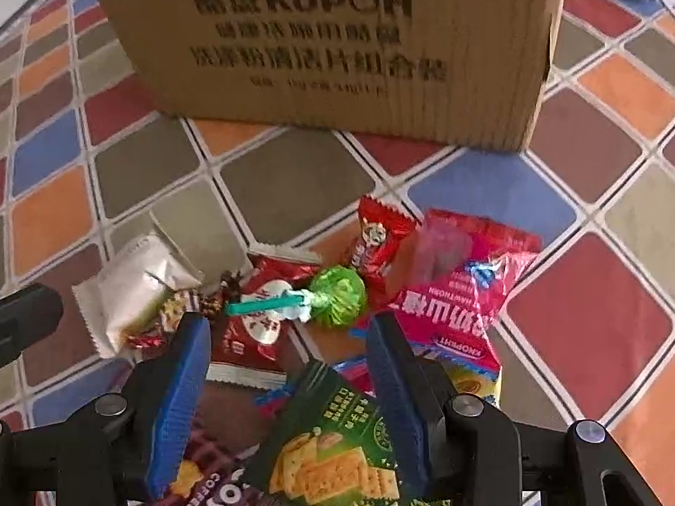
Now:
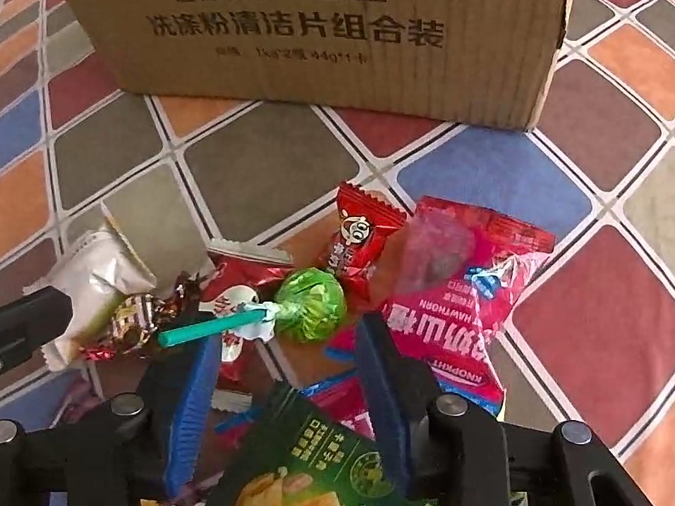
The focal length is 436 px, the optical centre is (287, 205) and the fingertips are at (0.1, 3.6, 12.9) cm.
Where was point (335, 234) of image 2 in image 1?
[357, 238]
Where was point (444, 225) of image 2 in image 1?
[447, 231]
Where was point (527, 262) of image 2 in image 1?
[517, 260]
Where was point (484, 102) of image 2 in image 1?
[482, 128]
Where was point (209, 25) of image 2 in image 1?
[247, 58]
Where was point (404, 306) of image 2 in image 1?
[416, 292]
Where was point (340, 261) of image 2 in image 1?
[361, 260]
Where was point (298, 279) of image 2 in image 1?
[327, 274]
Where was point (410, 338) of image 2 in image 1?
[421, 320]
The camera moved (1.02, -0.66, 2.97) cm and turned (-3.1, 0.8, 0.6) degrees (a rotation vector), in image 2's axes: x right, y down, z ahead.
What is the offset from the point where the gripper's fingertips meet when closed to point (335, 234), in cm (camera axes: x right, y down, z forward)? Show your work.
In image 1: (357, 238)
Lens distortion: small
Corrected for the turn = (357, 238) rotated by (3.1, -0.8, -0.6) degrees = (351, 214)
Shift in y = 214 - 234 = -20 px
Pixels from centre = 214 - 205 = 9 px
Depth = (focal length * move down - pixels from centre * move ahead) / shift = (436 * (-0.66) - 9 * 2.97) / (-20) = (-287.76 - 26.73) / (-20) = -314.49 / (-20) = 15.7 cm
Right of the camera = (x - centre x) * depth / focal length = (335 - 287) * 15.7 / 436 = 1.7 cm
Down from the camera = (y - centre y) * depth / focal length = (234 - 205) * 15.7 / 436 = 1.0 cm
Offset = (right, down, depth) - fingertips = (1.7, 1.0, 15.7) - (0.1, 3.6, 12.9) = (1.6, -2.6, 2.8) cm
Between the fingers? no
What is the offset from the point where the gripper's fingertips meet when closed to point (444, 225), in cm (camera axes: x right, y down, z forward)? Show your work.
In image 1: (447, 231)
Lens distortion: small
Corrected for the turn = (447, 231) rotated by (3.1, -0.8, -0.6) degrees = (440, 206)
Shift in y = 206 - 225 = -19 px
Pixels from centre = 206 - 205 = 1 px
Depth = (focal length * move down - pixels from centre * move ahead) / shift = (436 * (-0.66) - 1 * 2.97) / (-19) = (-287.76 - 2.97) / (-19) = -290.73 / (-19) = 15.3 cm
Right of the camera ~ 5.8 cm
Down from the camera ~ 0.7 cm
Offset = (right, down, depth) - fingertips = (5.8, 0.7, 15.3) - (0.1, 3.6, 12.9) = (5.7, -2.9, 2.4) cm
Between the fingers? no
